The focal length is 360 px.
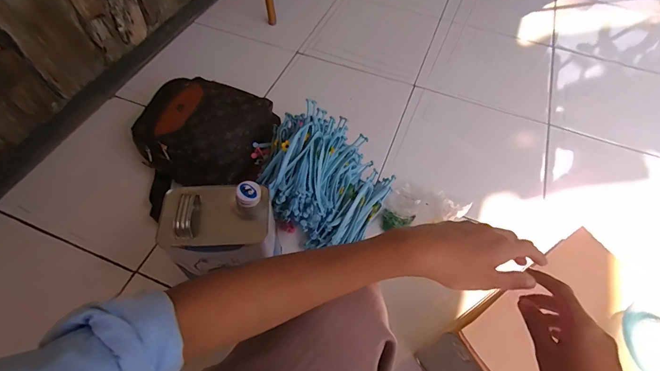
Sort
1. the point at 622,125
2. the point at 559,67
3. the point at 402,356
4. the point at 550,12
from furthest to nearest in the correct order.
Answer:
1. the point at 550,12
2. the point at 559,67
3. the point at 622,125
4. the point at 402,356

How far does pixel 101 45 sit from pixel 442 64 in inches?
36.73

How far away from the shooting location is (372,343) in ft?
1.048

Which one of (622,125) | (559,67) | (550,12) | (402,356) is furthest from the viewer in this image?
(550,12)

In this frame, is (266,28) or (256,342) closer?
(256,342)

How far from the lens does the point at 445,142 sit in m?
0.936

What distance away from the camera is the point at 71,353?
8.35 inches

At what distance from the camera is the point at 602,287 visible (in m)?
0.497

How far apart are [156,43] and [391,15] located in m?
0.781

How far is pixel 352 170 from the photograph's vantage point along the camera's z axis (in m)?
0.785

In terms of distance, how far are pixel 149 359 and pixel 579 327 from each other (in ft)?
1.034

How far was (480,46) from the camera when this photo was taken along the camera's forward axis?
44.01 inches

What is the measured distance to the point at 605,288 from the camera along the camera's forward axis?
19.48 inches

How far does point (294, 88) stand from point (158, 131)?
1.501ft

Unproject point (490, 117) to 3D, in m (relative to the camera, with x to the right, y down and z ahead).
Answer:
(0.442, -0.188, 0.972)

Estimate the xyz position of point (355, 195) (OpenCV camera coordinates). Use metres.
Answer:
(0.055, 0.020, 0.780)

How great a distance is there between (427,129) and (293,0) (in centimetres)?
70.7

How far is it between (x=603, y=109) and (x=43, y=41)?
1462 mm

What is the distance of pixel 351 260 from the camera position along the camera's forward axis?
11.42 inches

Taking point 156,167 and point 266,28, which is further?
point 266,28

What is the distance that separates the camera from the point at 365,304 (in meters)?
0.322

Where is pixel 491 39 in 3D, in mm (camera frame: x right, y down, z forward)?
(529, -481, 1147)

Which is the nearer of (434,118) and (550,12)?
(434,118)
